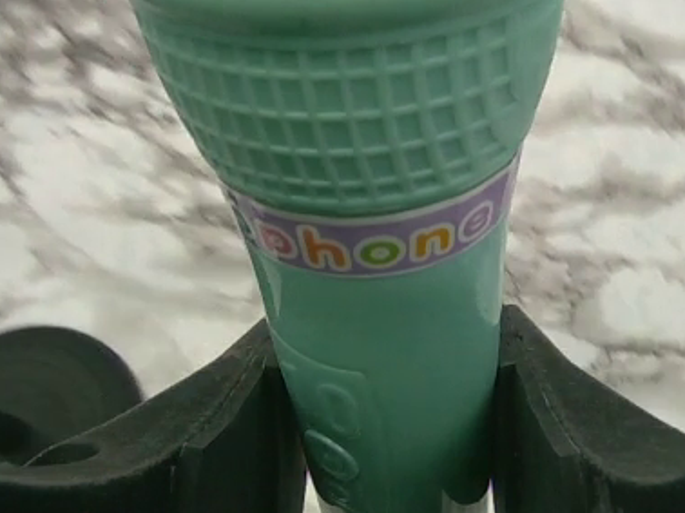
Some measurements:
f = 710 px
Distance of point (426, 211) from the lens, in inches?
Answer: 2.9 inches.
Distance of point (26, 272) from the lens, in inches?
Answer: 15.5 inches.
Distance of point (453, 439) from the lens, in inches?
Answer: 4.1 inches.
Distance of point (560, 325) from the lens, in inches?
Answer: 14.6 inches.
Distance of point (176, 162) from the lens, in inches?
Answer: 16.4 inches.
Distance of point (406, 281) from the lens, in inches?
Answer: 3.2 inches.
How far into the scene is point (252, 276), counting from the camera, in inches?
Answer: 15.3 inches.
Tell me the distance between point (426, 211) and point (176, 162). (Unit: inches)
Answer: 14.2 inches.
